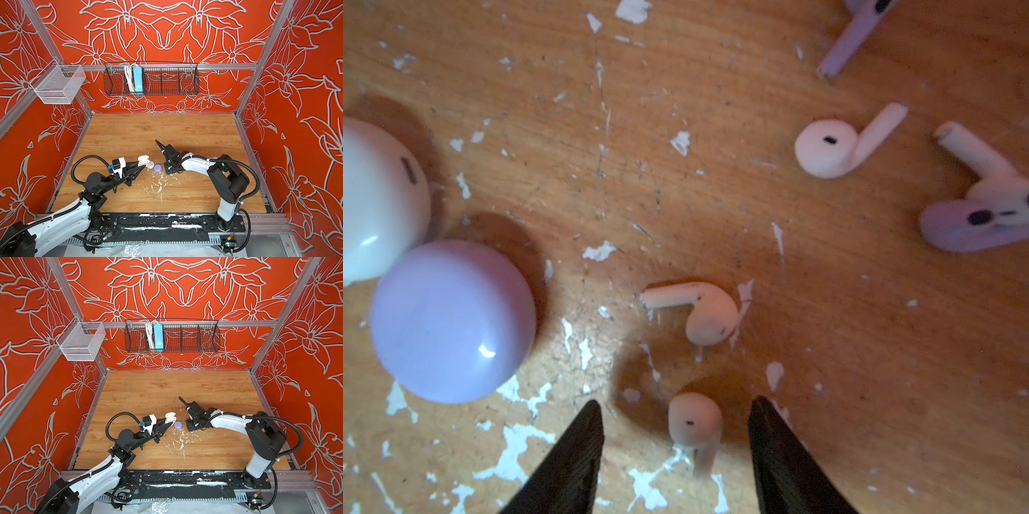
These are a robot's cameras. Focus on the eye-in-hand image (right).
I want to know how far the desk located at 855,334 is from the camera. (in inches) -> About 3.9 inches.
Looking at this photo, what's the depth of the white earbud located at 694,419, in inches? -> About 3.7 inches.
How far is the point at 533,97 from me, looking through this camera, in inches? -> About 3.8 inches.
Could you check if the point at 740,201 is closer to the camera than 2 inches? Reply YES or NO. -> NO.
